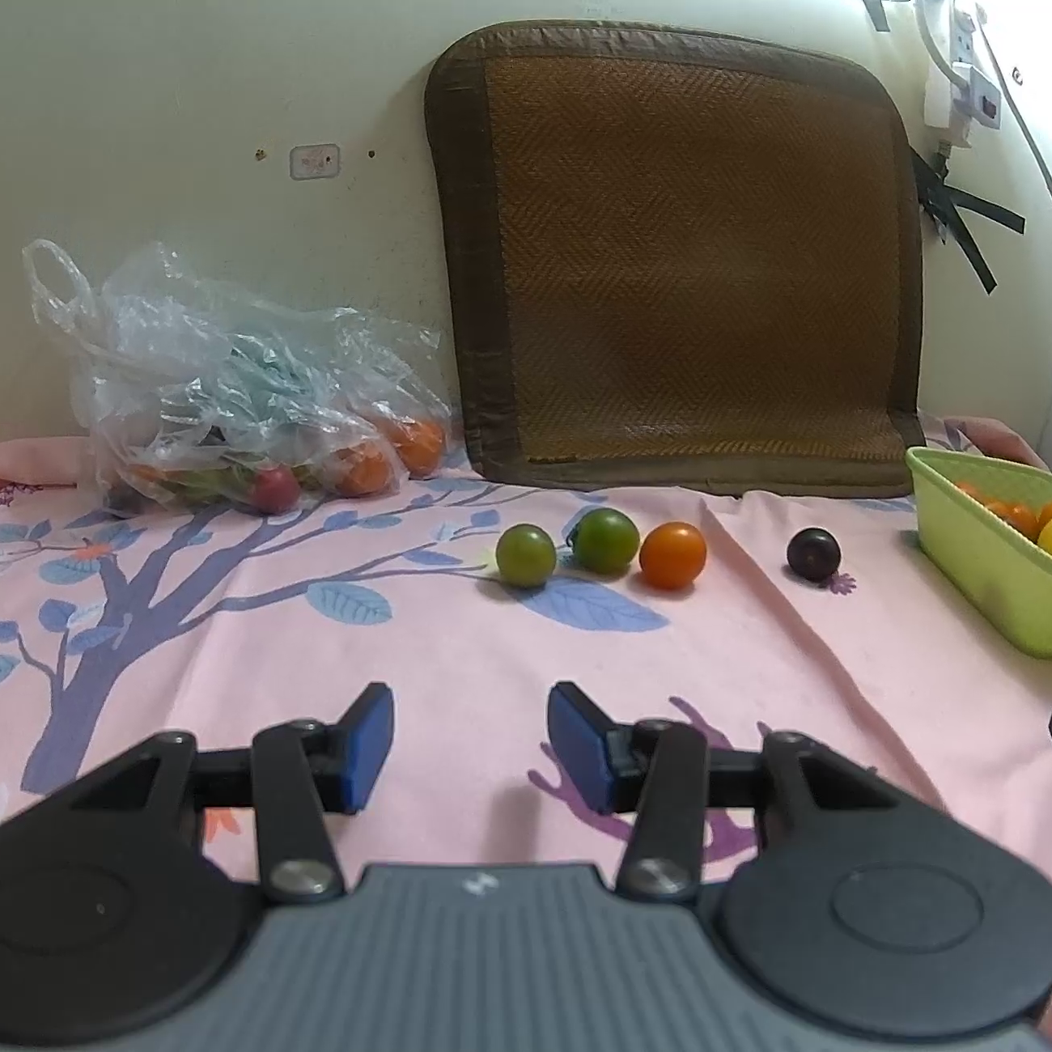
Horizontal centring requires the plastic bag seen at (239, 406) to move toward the right.
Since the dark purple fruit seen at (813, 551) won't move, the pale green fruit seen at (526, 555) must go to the right in the image to meet it.
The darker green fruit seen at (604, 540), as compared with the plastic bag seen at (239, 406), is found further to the right in the image.
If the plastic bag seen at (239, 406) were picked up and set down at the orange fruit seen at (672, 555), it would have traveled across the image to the right.
